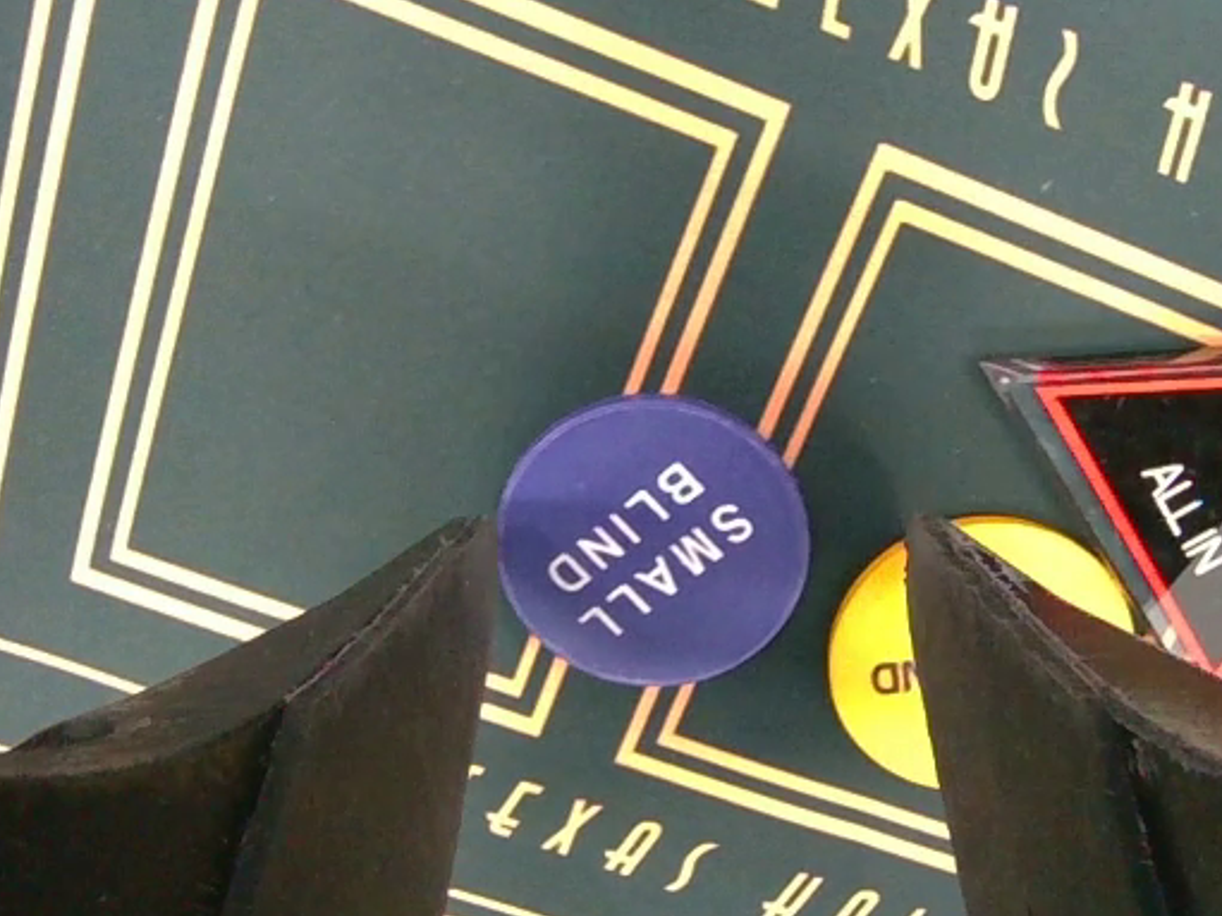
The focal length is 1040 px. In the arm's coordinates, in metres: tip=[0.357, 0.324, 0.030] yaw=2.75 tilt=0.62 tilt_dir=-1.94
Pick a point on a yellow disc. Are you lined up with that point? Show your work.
Yellow disc: pixel (876, 685)
Where the gripper would land if lowered straight down: (694, 594)
Gap right in the picture ≈ 0.029 m
Gap up in the picture ≈ -0.020 m
Picture right, in the arm's axes = (cos(yaw), sin(yaw)) = (cos(2.75), sin(2.75)) = (-0.924, 0.382)
Picture up, in the arm's axes = (-sin(yaw), cos(yaw)) = (-0.382, -0.924)
Move = gap right × picture right + gap up × picture up = 0.029 × (-0.924, 0.382) + (-0.020) × (-0.382, -0.924) = (-0.019, 0.030) m
Goal = tip + move = (0.357, 0.324) + (-0.019, 0.030) = (0.338, 0.354) m
Distance to move = √((-0.019)² + 0.030²) = 0.036 m
Lined up (within 0.02 m)? 0.036 ≥ 0.02, so no
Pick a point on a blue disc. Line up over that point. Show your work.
Blue disc: pixel (649, 505)
Where the gripper would land if lowered straight down: (694, 594)
Gap right in the picture ≈ -0.007 m
Gap up in the picture ≈ 0.013 m
Picture right, in the arm's axes = (cos(yaw), sin(yaw)) = (cos(2.75), sin(2.75)) = (-0.924, 0.382)
Picture up, in the arm's axes = (-sin(yaw), cos(yaw)) = (-0.382, -0.924)
Move = gap right × picture right + gap up × picture up = -0.007 × (-0.924, 0.382) + 0.013 × (-0.382, -0.924) = (0.002, -0.015) m
Goal = tip + move = (0.357, 0.324) + (0.002, -0.015) = (0.359, 0.309) m
Distance to move = √(0.002² + (-0.015)²) = 0.015 m
Lined up to begin with (within 0.02 m)? 0.015 < 0.02, so yes
